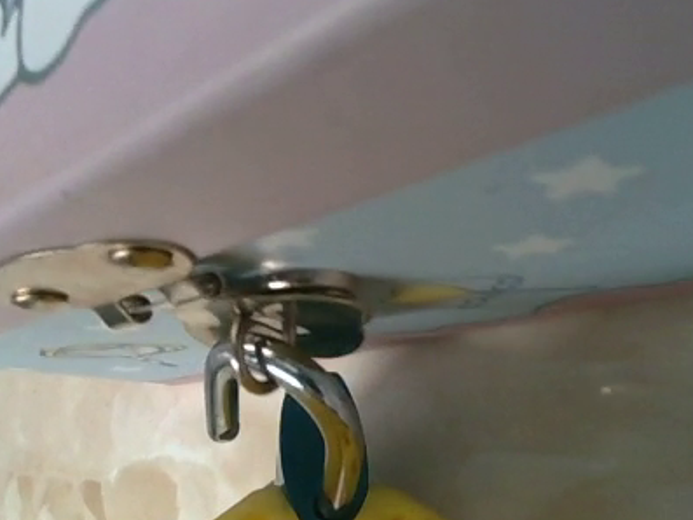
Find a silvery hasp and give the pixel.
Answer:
(89,276)

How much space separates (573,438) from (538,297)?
21 millimetres

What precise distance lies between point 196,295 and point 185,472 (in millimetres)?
83

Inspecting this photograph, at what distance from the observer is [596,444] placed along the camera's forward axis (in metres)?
0.090

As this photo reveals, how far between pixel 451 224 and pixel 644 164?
1.7cm

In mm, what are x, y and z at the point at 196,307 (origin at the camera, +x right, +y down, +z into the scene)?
(-17, 5, 77)

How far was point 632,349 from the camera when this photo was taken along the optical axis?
89mm

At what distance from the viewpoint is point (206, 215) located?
55mm

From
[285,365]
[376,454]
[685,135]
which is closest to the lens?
[685,135]

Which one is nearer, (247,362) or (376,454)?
(247,362)

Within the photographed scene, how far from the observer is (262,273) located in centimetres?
7.2

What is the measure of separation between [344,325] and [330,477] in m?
0.019

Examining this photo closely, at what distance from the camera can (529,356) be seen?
9.9cm

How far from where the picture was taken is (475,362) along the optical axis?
104 millimetres

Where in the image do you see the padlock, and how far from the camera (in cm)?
[322, 477], 8.9 cm

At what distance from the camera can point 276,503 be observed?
0.284 feet

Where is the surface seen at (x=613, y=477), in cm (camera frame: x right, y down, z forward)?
(3.4, 2.8, 8.8)

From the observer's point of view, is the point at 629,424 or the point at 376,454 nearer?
the point at 629,424

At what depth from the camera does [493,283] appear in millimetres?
80
